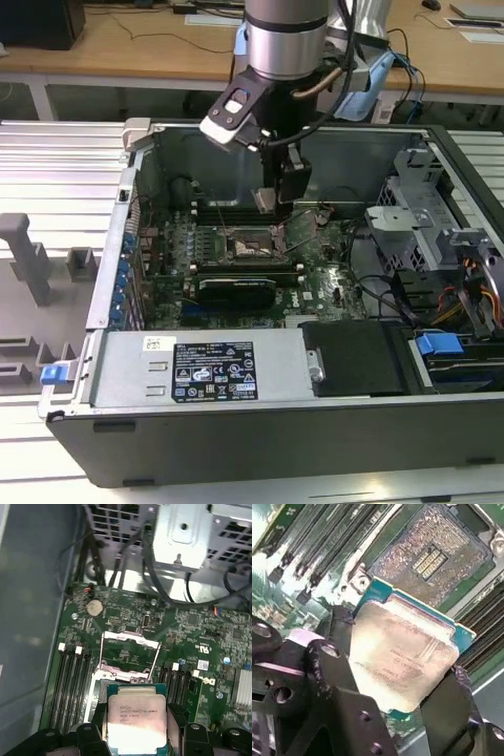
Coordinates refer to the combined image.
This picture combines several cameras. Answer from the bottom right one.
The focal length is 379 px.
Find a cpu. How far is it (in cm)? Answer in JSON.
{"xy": [400, 654], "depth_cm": 14.6}
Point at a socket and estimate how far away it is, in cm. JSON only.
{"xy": [434, 548], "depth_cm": 22.1}
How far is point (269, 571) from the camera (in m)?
0.234
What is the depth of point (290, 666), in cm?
10.6
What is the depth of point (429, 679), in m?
0.152
